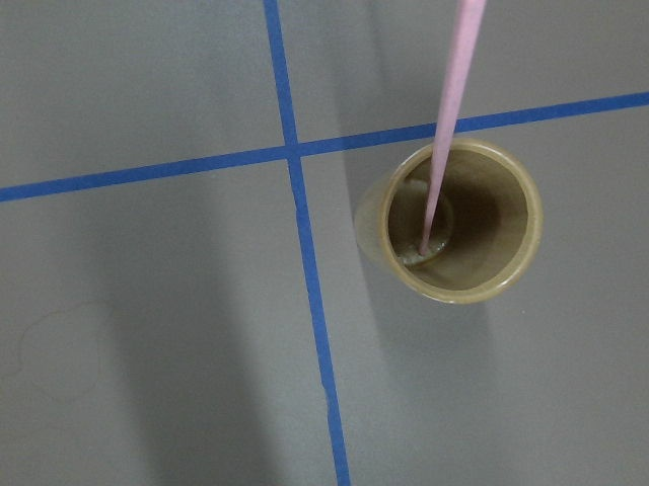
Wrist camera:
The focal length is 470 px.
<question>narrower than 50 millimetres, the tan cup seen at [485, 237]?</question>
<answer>no</answer>
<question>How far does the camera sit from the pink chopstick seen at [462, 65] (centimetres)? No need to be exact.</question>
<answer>The camera is 17 centimetres from the pink chopstick seen at [462, 65].</answer>
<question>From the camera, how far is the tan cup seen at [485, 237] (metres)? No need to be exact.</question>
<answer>It's about 0.29 metres away.</answer>
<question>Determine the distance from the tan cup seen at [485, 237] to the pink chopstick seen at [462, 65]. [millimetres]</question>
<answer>142 millimetres</answer>
